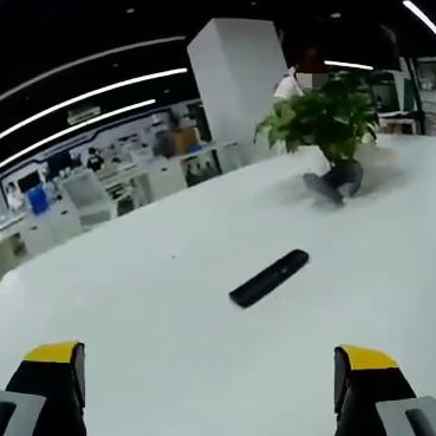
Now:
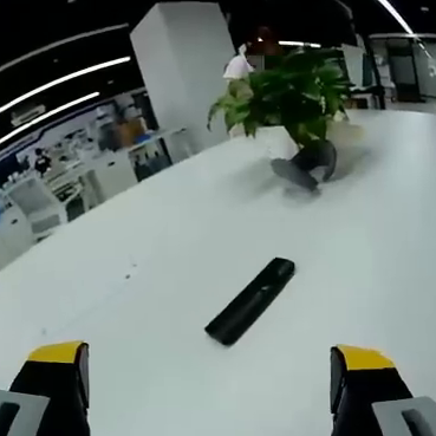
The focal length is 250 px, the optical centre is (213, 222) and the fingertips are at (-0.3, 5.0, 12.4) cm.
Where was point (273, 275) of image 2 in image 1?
[290, 262]
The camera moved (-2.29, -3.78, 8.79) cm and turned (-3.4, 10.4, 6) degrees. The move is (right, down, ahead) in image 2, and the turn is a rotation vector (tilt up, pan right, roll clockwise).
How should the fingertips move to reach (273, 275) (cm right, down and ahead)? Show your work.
Match in image 1: (290, 262)
Lens distortion: small
With the camera's turn undone = (290, 262) rotated by (3.4, -10.4, -6) degrees = (245, 240)
Shift in y = 240 - 275 = -35 px
Pixels from centre = 240 - 222 = 18 px
Depth = (focal length * move down - pixels from centre * move ahead) / shift = (250 * (-3.78) - 18 * 8.79) / (-35) = (-945 - 158.22) / (-35) = -1103.22 / (-35) = 31.5 cm
Right of the camera ≈ 7.9 cm
Down from the camera ≈ 6.9 cm
Offset = (right, down, depth) - fingertips = (7.9, 6.9, 31.5) - (-0.3, 5.0, 12.4) = (8.2, 1.9, 19.1) cm
Between the fingers? no
